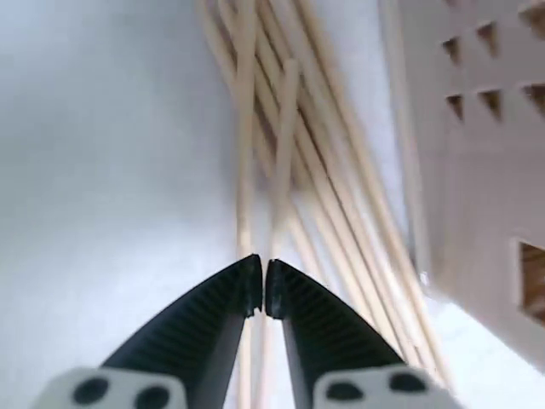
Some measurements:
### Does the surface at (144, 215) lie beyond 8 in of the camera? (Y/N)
N.

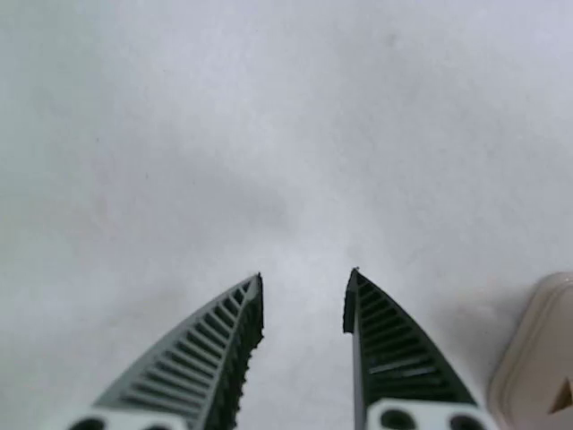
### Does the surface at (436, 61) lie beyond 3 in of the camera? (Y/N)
Y.

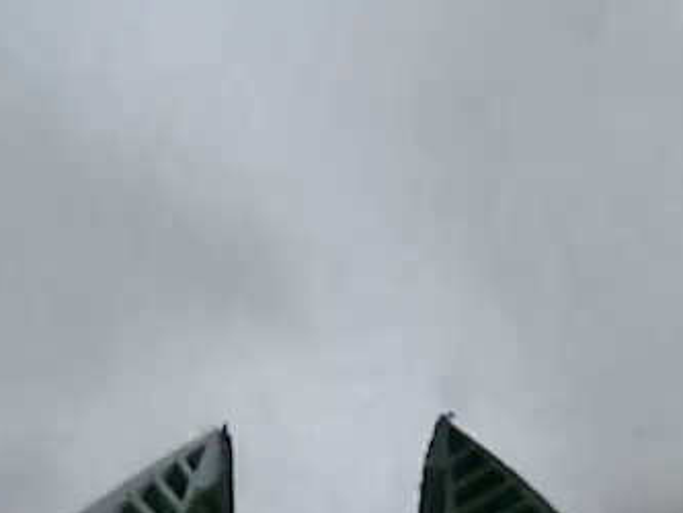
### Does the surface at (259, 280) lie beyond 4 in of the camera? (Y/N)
Y.

